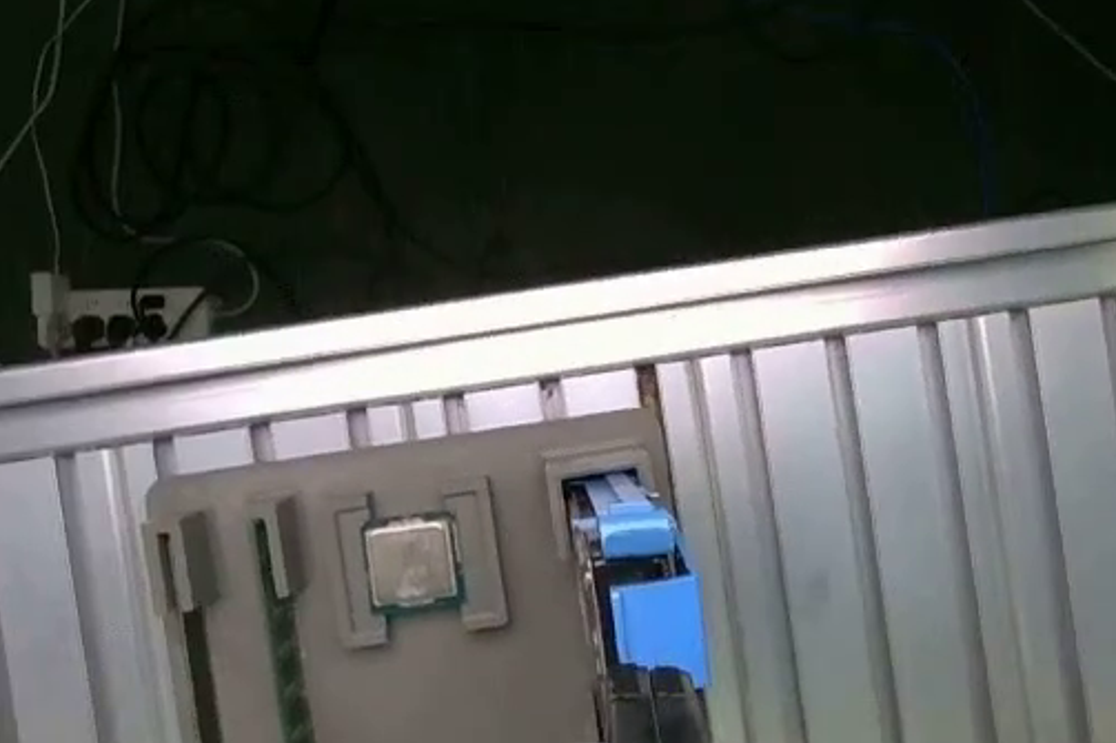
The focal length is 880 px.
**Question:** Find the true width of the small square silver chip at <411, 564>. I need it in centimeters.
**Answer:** 3.3 cm

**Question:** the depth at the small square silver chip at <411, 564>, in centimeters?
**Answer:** 33.7 cm

